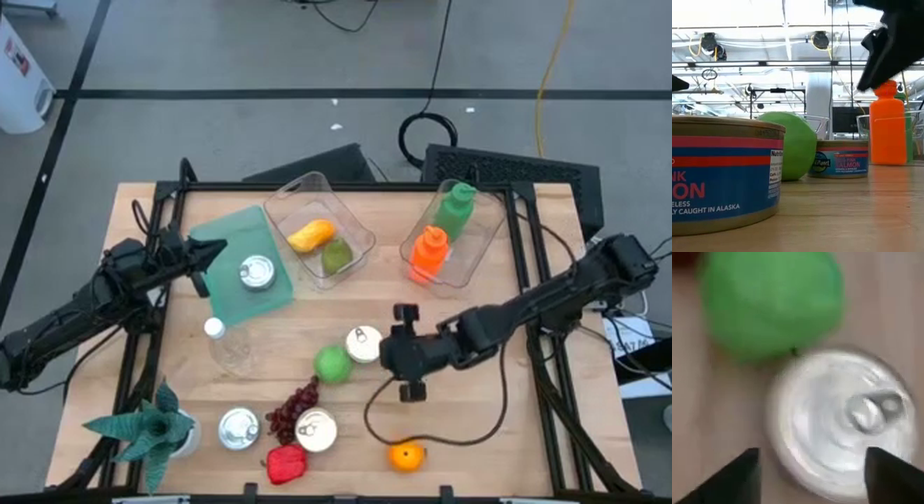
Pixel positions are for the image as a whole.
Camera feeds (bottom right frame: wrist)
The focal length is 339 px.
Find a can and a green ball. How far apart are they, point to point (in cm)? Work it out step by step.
Can: at (841, 436), depth ~ 19.1 cm
Green ball: at (772, 286), depth ~ 16.7 cm
Difference across the image ~ 8.6 cm
Depth difference = 19.1 - 16.7 = 2.4 cm
Total distance = sqrt(difference across the image**2 + depth difference**2) = sqrt(8.6**2 + 2.4**2) = 8.9 cm
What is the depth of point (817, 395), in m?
0.196
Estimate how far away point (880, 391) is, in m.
0.200
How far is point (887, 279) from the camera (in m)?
0.266
